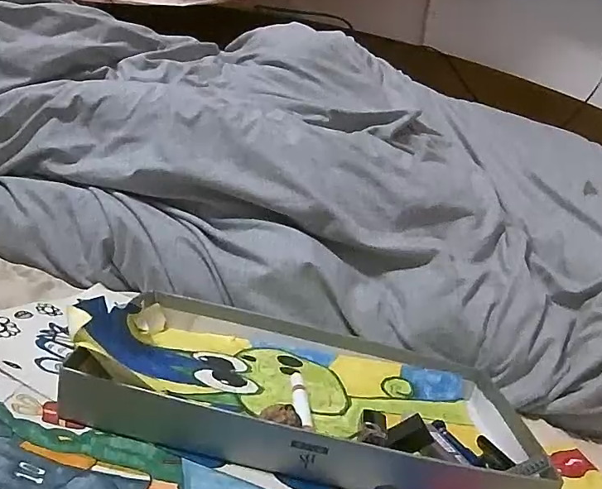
**Question:** Distance between the rumpled grey duvet @ (281, 186) and the shallow silver tin @ (265, 447) please
a: 83 cm
b: 56 cm
c: 25 cm
d: 38 cm
**Answer:** d

**Question:** Where along the depth axis is the shallow silver tin @ (265, 447), counting from the camera?
a: 17 cm
b: 166 cm
c: 78 cm
d: 37 cm
**Answer:** d

**Question:** Who's closer to the camera, the spot at (156, 440) or the rumpled grey duvet @ (281, 186)?
a: the spot at (156, 440)
b: the rumpled grey duvet @ (281, 186)
**Answer:** a

**Question:** How far is the spot at (533, 86) away from the spot at (403, 366)?
a: 71 cm
b: 47 cm
c: 109 cm
d: 168 cm
**Answer:** c

**Question:** What is the range offset of the spot at (533, 86) behind the spot at (403, 366)?
a: 83 cm
b: 44 cm
**Answer:** a

**Question:** How far off is the spot at (1, 180) from whoever took this picture?
a: 21 cm
b: 39 cm
c: 11 cm
d: 73 cm
**Answer:** d

**Question:** Can you measure the spot at (272, 465) to the spot at (156, 440)?
a: 20 cm
b: 12 cm
c: 8 cm
**Answer:** c

